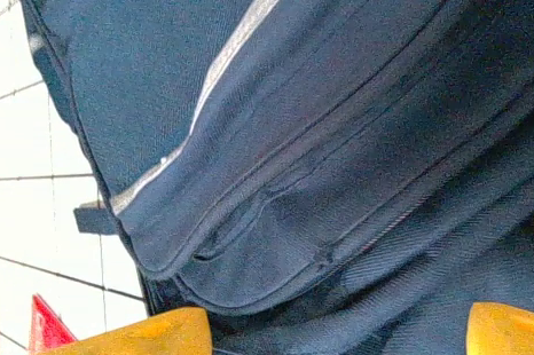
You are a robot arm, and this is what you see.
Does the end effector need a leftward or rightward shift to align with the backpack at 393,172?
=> Right
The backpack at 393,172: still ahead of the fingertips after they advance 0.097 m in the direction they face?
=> No
